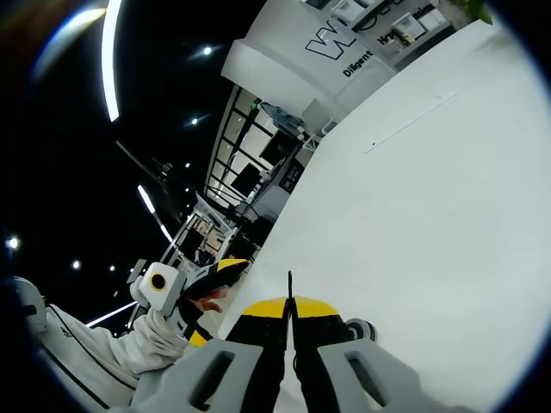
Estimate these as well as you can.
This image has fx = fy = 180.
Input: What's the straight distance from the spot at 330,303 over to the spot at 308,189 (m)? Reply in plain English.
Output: The distance of the spot at 330,303 from the spot at 308,189 is about 0.48 m.
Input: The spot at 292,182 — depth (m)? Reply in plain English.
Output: From the lens, the spot at 292,182 is about 2.35 m away.
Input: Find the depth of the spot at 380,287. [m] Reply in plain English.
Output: From where the picture was taken, the spot at 380,287 is about 0.17 m away.
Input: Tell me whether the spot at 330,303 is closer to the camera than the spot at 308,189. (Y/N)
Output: Y
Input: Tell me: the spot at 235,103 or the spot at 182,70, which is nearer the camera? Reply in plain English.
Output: Of the spot at 235,103 and the spot at 182,70, the shallower in depth is the spot at 182,70.
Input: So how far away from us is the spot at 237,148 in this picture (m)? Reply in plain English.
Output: From the lens, the spot at 237,148 is about 4.20 m away.
